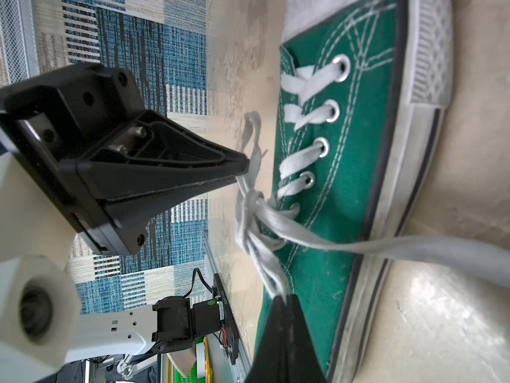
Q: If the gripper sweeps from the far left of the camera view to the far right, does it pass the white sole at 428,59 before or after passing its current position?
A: After
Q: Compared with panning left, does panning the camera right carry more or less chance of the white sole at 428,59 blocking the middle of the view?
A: More
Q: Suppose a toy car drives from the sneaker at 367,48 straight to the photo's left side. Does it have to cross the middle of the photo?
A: Yes
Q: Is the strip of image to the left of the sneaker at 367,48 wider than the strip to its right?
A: Yes
